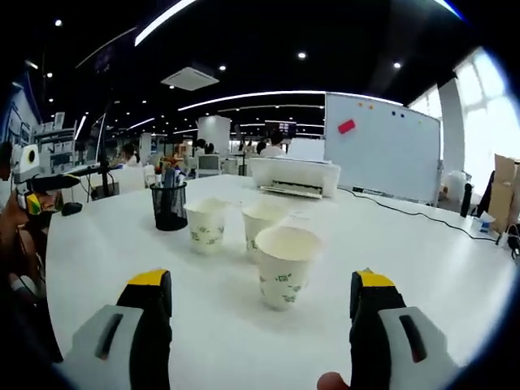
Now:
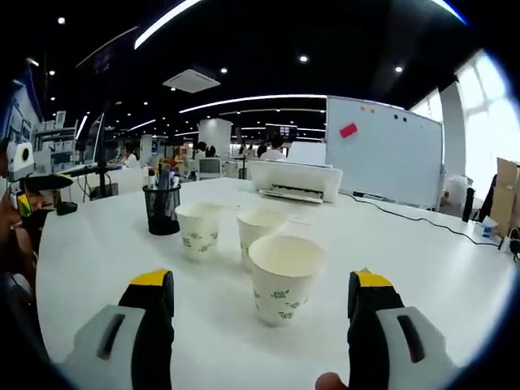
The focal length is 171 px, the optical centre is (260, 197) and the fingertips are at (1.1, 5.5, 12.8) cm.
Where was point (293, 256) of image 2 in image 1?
[294, 245]
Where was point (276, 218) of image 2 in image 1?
[277, 212]
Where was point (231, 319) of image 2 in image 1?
[237, 305]
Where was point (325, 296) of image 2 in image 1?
[325, 284]
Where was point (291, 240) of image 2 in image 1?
[292, 231]
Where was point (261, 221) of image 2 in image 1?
[263, 215]
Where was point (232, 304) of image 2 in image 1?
[239, 291]
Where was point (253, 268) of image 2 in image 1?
[258, 258]
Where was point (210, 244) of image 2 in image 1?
[216, 238]
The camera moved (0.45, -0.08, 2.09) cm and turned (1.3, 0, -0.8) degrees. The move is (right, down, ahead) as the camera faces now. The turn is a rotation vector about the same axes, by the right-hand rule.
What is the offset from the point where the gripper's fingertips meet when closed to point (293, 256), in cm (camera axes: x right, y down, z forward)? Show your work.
Match in image 1: (294, 245)
Lens distortion: small
Corrected for the turn = (294, 245) rotated by (-1.3, 0, 0.8) degrees = (294, 250)
Disparity in y = 250 - 256 = -6 px, too small to triangulate
Depth ≈ 15.1 cm
Right of the camera ≈ 3.1 cm
Down from the camera ≈ 5.5 cm
Offset = (right, down, depth) - fingertips = (3.1, 5.5, 15.1) - (1.1, 5.5, 12.8) = (2.0, 0.0, 2.3) cm
Between the fingers? no
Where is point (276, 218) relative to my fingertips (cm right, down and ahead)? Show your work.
Match in image 1: (277, 212)
Lens distortion: small
Corrected for the turn = (277, 212) rotated by (-1.3, 0, 0.8) degrees = (277, 216)
Disparity in y = 216 - 218 = -2 px, too small to triangulate
Depth ≈ 24.0 cm
Right of the camera = (x - centre x) × depth / focal length = (276 - 260) × 24.0 / 171 = 2.2 cm
Down from the camera = (y - centre y) × depth / focal length = (218 - 197) × 24.0 / 171 = 2.9 cm
Offset = (right, down, depth) - fingertips = (2.2, 2.9, 24.0) - (1.1, 5.5, 12.8) = (1.1, -2.6, 11.2) cm
Between the fingers? no
